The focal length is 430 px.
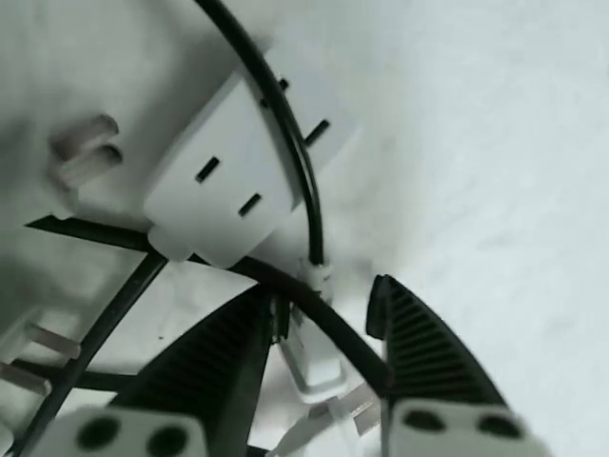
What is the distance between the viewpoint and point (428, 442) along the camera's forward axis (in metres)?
0.07

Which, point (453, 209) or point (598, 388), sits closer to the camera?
point (453, 209)

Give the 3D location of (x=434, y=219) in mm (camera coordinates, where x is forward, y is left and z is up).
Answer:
(128, -40, 1)

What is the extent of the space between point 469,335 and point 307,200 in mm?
77

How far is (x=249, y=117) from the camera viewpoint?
101mm

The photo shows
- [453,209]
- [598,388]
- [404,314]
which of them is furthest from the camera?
[598,388]

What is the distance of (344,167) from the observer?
120 mm

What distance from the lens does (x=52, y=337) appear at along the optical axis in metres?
0.12

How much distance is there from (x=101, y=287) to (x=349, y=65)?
0.307 feet

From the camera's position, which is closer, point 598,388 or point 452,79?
point 452,79

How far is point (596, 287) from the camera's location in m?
0.14

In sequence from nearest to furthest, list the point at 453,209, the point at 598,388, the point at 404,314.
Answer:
the point at 404,314 → the point at 453,209 → the point at 598,388

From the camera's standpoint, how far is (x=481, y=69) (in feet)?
0.38

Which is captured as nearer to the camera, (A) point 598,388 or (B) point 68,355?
(B) point 68,355

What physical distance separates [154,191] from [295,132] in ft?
0.12

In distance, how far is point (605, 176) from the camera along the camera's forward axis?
128 millimetres

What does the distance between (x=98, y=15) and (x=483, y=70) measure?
98mm

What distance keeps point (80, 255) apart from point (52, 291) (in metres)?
0.01

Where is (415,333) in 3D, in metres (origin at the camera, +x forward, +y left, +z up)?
(0.099, -0.027, -0.025)

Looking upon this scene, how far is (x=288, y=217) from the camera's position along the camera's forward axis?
123 millimetres

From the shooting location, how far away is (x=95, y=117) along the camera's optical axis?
0.358ft

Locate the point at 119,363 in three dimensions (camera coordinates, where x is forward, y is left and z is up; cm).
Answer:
(13.5, 5.6, -4.4)
